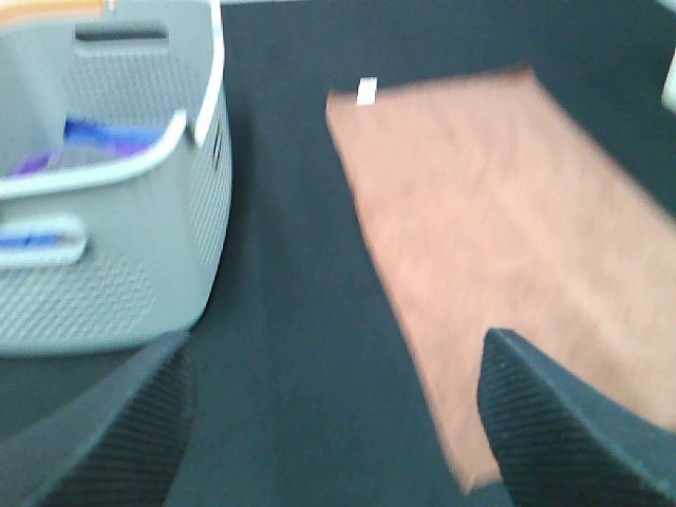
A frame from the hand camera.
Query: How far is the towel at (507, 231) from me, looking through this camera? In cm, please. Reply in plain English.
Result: The picture puts the towel at (507, 231) at a depth of 53.2 cm.
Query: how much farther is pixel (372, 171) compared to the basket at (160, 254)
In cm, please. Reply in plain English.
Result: The depth gap between the basket at (160, 254) and the farther pixel (372, 171) is 23.1 cm.
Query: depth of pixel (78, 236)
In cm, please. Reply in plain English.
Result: The picture puts pixel (78, 236) at a depth of 34.6 cm.
